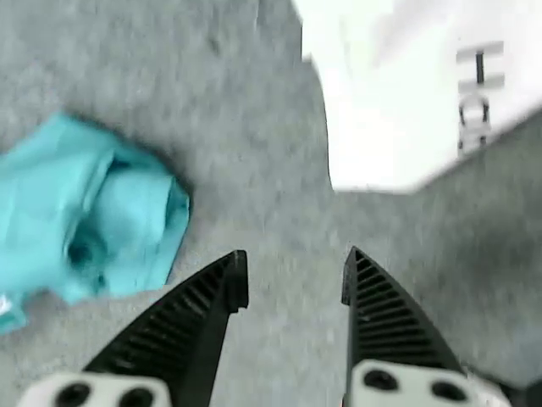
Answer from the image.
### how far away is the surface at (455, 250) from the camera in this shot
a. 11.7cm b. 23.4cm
b

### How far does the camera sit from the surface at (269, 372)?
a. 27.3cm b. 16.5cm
a

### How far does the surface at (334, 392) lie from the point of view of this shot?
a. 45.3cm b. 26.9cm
b

